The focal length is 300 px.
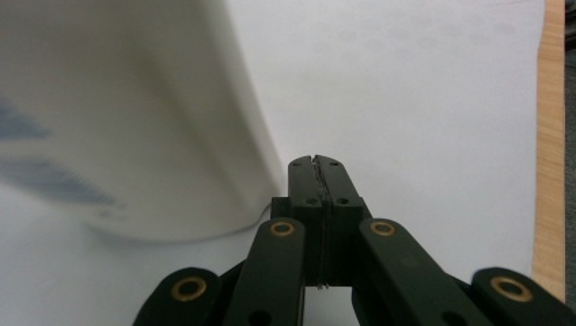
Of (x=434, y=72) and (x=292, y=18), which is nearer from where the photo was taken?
(x=434, y=72)

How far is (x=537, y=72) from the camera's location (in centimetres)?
16.4

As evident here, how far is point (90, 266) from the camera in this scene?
126mm

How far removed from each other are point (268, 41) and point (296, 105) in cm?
5.2

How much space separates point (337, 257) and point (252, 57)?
13.5 cm

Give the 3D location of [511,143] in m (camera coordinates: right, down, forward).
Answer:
(0.108, -0.010, 0.140)

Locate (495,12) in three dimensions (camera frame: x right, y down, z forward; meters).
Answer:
(0.128, -0.093, 0.180)

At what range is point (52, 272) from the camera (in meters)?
0.126

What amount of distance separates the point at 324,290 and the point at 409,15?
170mm

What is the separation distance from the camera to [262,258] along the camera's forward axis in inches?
2.43

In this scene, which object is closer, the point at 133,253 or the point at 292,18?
the point at 133,253

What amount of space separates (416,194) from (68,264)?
0.156 m

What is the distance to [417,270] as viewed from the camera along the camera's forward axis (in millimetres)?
57

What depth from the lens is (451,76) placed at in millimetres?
160

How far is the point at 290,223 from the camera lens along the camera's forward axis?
0.075m

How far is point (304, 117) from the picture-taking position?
155 millimetres

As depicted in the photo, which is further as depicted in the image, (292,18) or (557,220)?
(292,18)

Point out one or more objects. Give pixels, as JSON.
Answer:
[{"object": "blue-capped bottle", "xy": [122, 116]}]
